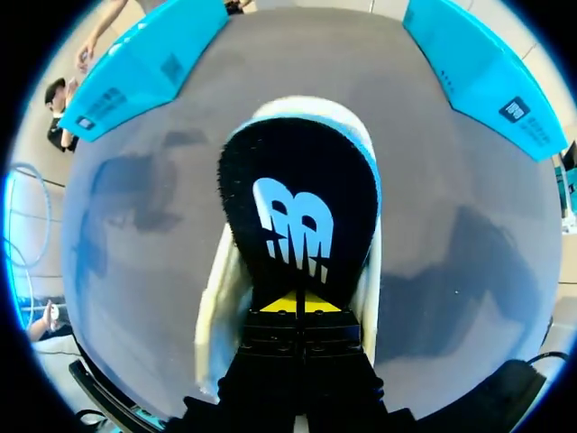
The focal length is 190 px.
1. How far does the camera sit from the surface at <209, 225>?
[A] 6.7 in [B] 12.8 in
[A] 6.7 in
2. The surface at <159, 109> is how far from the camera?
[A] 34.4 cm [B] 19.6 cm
[B] 19.6 cm
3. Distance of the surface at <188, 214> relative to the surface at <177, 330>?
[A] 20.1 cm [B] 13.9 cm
[B] 13.9 cm
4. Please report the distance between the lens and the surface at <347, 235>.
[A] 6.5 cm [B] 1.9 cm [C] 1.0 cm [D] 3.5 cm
[A] 6.5 cm
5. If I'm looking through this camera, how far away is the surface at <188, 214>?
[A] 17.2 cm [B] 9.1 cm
[A] 17.2 cm
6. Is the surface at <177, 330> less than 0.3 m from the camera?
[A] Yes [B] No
[A] Yes
